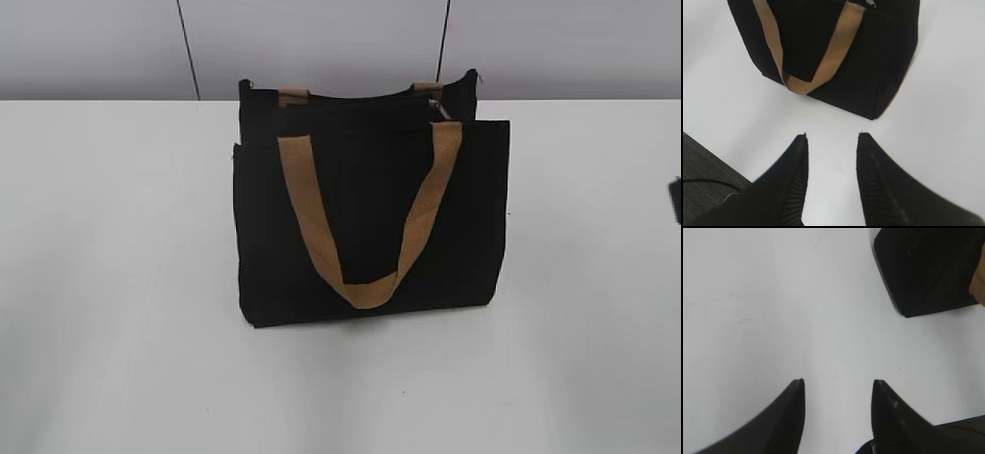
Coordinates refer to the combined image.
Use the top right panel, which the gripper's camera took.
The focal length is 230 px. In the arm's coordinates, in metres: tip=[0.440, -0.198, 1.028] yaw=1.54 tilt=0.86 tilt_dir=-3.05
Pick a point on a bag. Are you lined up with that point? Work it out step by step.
Bag: at (838, 52)
Spot straight below the gripper: (853, 189)
Offset right in the image ≈ -0.007 m
Offset up in the image ≈ 0.157 m
Image right, in the arm's axes = (cos(yaw), sin(yaw)) = (cos(1.54), sin(1.54)) = (0.031, 1.000)
Image up, in the arm's axes = (-sin(yaw), cos(yaw)) = (-1.000, 0.031)
Move = offset right · image right + offset up · image up = -0.007 · (0.031, 1.000) + 0.157 · (-1.000, 0.031) = (-0.157, -0.002) m
New position = tip + move = (0.440, -0.198) + (-0.157, -0.002) = (0.283, -0.200) m
Distance to move = √((-0.157)² + (-0.002)²) = 0.157 m
Lined up (within 0.02 m)? 0.157 ≥ 0.02, so no
